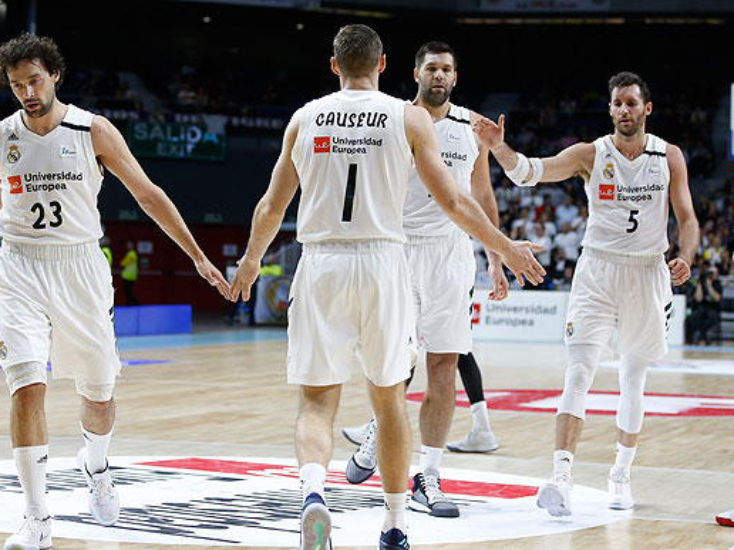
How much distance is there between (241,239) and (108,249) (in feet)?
17.8

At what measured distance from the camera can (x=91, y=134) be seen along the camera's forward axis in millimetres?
5343

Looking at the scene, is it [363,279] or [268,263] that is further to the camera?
[268,263]

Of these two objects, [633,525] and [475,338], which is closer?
[633,525]

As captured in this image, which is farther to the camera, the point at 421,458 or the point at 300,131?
the point at 421,458

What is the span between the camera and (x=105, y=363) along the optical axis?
5.35 metres

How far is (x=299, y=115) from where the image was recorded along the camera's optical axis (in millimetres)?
4763

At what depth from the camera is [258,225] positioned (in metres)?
4.82

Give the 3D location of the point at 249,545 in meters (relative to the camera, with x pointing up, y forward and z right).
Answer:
(-1.15, 4.97, -0.50)

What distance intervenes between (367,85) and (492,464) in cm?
361

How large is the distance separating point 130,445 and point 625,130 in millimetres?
3934

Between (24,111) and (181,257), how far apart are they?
26.2 meters

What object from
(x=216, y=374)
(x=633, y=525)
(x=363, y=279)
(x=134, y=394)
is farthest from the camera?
(x=216, y=374)

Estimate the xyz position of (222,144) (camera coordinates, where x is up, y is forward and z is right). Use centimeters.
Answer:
(335, 2984, -369)

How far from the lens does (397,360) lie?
4676 millimetres

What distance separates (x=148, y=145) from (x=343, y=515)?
2397cm

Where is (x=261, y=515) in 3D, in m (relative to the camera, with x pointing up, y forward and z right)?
(-1.16, 5.64, -0.51)

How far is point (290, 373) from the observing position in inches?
185

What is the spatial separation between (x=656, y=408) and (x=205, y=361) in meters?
6.78

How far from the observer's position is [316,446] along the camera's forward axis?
4.55m

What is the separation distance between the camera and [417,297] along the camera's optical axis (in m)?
6.43

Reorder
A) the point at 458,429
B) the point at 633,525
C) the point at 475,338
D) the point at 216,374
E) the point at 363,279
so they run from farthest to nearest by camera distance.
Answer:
the point at 475,338 → the point at 216,374 → the point at 458,429 → the point at 633,525 → the point at 363,279

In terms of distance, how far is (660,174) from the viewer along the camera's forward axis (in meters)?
6.44
